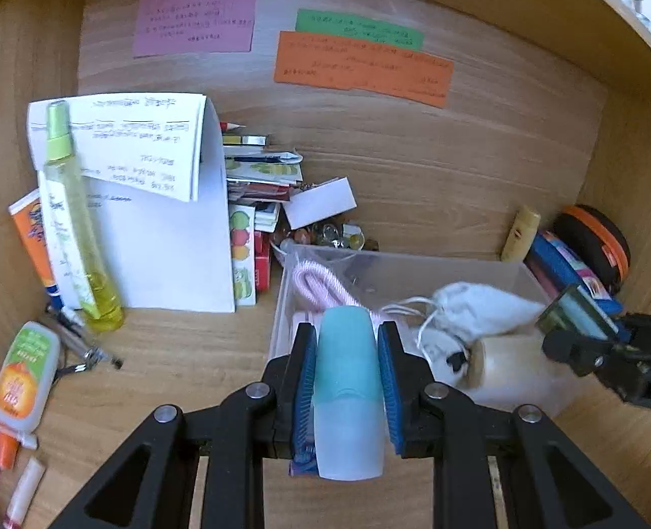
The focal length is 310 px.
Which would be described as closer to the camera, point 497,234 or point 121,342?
point 121,342

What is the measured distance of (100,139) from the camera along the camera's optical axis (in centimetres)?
17.0

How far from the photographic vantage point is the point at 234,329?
0.289 metres

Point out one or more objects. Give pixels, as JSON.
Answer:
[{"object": "clear plastic bin", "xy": [525, 276]}]

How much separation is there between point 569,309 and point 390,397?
0.455 ft

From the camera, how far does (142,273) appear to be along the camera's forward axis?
270 mm

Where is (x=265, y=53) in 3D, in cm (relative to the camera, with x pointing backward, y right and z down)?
(-27.6, -7.1, -22.9)

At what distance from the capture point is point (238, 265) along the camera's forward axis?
0.955ft

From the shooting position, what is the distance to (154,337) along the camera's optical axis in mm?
264

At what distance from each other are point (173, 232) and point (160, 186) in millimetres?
76

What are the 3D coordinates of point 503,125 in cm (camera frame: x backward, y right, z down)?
(-34.5, 24.3, -19.3)

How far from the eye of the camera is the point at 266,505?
0.519ft

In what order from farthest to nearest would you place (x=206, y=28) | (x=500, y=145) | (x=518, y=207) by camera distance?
(x=518, y=207) > (x=500, y=145) > (x=206, y=28)

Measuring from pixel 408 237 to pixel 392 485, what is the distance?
13.02 inches

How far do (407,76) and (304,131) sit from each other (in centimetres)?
13.9

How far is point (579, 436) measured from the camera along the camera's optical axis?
19.1 centimetres

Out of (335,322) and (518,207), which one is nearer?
(335,322)

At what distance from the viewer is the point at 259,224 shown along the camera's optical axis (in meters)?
0.278
